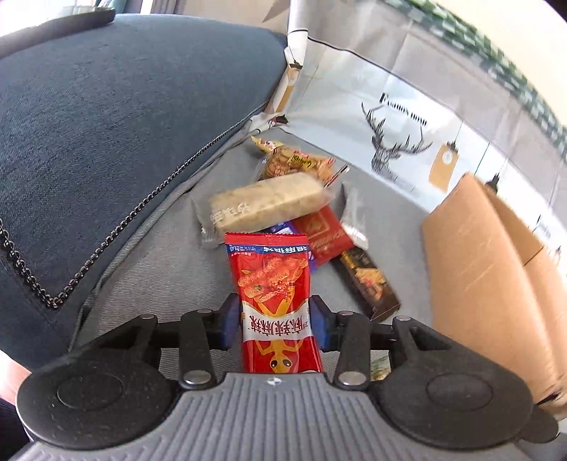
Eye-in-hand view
Q1. How far do you reckon the surface at (x=402, y=48) is from the red packet near (x=273, y=284)?
a: 48.2 inches b: 95.9 inches c: 24.2 inches
A1. c

Q2. How far is the box near (x=478, y=284) from me, looking through this camera?
a: 9.0 inches b: 4.2 inches
A2. a

Q3. From this vantage point, how far off is the red packet near (x=273, y=284)?
a: 3.9 inches b: 6.1 inches
A3. b

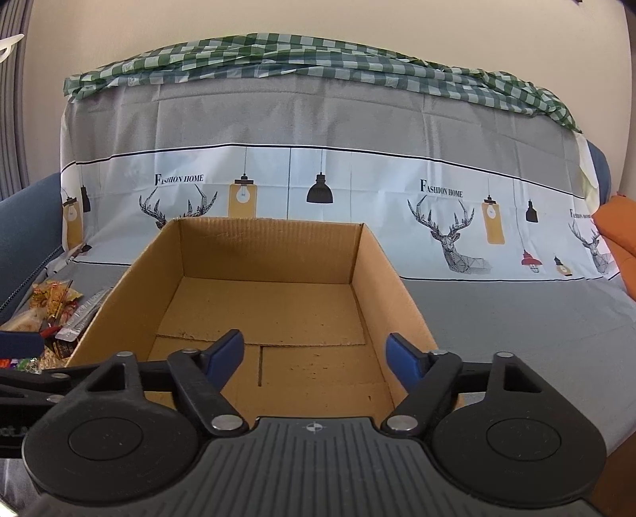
Q4. How far do you reckon the green checked cloth near (x=278, y=52) is from the surface at (x=264, y=325)?
a: 7.0 inches b: 22.9 inches c: 12.7 inches
A4. b

Q5. How far is the surface at (x=264, y=325) from me, looking through this camera?
a: 7.1 inches b: 14.7 inches c: 30.6 inches d: 63.6 inches
A5. b

Q6. From this vantage point, how far off is the surface at (x=369, y=32)?
a: 72.0 inches b: 42.8 inches c: 25.5 inches d: 15.1 inches
A6. c

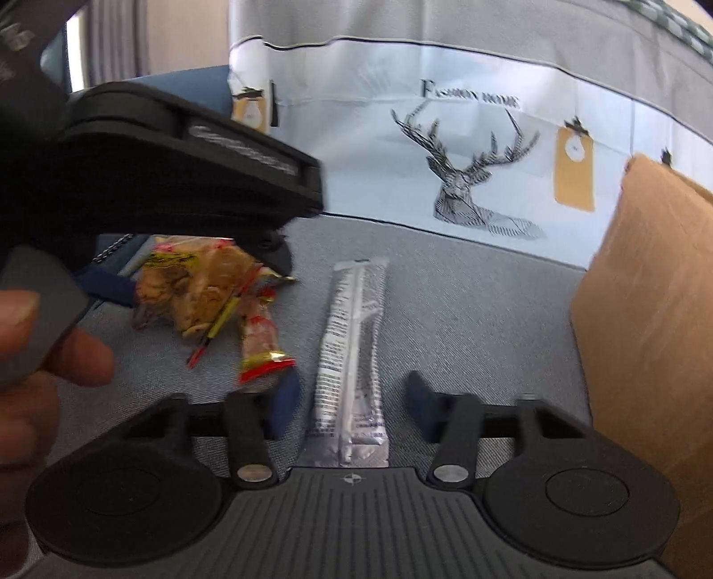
Q7. How far do you reckon the surface at (x=207, y=83) is from the surface at (x=170, y=409)?
a: 14.4 inches b: 7.5 inches
A7. a

Q8. How far is the surface at (x=207, y=83) from me, looking through this camera?
a: 5.2 inches b: 11.5 inches
A8. b

Q9. From this vantage point, how far off is the surface at (x=206, y=86)?
a: 11.3 inches b: 5.7 inches c: 2.8 inches
A9. a

